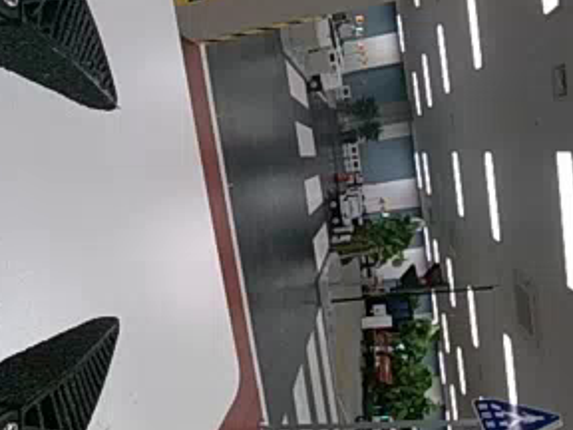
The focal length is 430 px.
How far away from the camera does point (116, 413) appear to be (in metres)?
0.387

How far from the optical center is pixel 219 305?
2.149ft

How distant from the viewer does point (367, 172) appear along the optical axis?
35.154 feet

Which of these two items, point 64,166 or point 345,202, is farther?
point 345,202

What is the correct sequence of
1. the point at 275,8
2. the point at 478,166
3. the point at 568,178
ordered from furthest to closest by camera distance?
the point at 478,166 > the point at 568,178 > the point at 275,8

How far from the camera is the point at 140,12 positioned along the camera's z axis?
522mm

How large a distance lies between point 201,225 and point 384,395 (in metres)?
10.904

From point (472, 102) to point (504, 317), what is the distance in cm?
331.8

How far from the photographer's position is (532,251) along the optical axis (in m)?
4.940

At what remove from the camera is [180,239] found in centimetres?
55.3

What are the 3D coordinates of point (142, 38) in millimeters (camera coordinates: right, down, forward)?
(-176, -215, 522)

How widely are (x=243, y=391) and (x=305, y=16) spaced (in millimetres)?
2525

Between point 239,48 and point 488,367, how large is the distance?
723.3 centimetres

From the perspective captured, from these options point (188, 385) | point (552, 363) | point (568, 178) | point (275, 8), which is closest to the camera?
point (188, 385)

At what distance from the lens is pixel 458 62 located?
281.95 inches

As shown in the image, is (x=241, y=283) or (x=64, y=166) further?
(x=241, y=283)

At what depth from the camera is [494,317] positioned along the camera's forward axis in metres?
7.144

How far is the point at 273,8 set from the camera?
8.223 feet

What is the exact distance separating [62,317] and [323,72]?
8.618m

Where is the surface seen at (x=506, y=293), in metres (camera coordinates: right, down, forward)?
(3.193, 1.143, 6.252)

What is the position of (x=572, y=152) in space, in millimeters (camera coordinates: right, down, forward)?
(2400, -527, 3597)

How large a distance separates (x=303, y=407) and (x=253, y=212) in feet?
7.590

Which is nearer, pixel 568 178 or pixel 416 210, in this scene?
pixel 568 178
